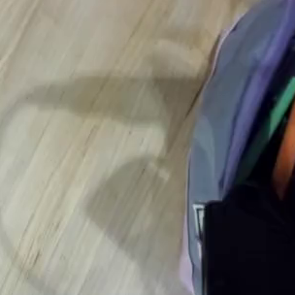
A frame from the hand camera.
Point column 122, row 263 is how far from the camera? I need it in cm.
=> 28.1
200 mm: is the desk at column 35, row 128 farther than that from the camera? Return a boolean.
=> True
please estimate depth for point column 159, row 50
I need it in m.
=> 0.280
